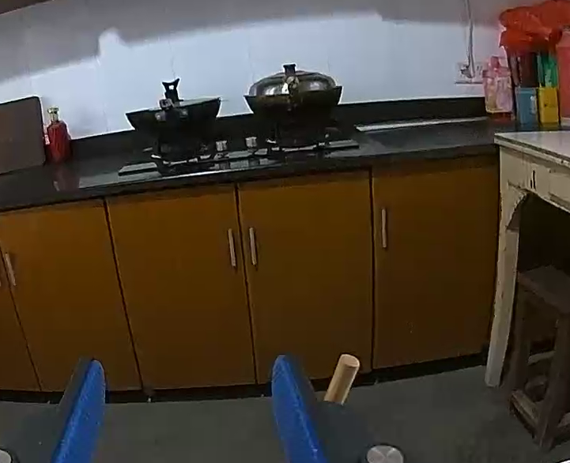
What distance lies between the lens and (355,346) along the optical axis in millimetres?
1546

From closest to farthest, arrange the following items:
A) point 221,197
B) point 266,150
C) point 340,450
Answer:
point 340,450, point 221,197, point 266,150

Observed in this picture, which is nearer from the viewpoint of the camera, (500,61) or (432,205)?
(432,205)

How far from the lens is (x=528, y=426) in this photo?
49.82 inches

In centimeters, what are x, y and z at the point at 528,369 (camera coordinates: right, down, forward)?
(81.4, 43.1, 141.1)

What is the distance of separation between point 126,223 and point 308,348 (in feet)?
2.274

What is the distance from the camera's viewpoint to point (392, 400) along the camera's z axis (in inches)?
59.04

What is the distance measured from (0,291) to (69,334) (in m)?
0.276

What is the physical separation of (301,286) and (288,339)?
0.616 ft

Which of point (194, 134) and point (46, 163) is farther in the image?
point (46, 163)

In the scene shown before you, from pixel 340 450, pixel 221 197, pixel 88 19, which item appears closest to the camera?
pixel 340 450

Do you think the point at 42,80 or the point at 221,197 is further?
the point at 42,80

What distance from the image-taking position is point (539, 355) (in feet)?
4.889

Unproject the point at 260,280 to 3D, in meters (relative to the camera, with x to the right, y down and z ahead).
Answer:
(-0.072, 0.146, 1.445)

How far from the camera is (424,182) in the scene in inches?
54.64

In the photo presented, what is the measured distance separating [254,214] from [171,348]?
20.35 inches

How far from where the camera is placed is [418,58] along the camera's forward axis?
1838 millimetres

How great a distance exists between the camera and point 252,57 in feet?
5.901

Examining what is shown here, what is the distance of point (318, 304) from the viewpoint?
148.3 centimetres

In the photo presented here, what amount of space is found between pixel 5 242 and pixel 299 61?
1.255 metres

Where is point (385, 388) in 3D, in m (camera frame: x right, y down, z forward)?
(0.351, 0.517, 1.563)

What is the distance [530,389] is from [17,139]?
6.901 ft

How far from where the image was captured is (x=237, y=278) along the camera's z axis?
143.8 centimetres
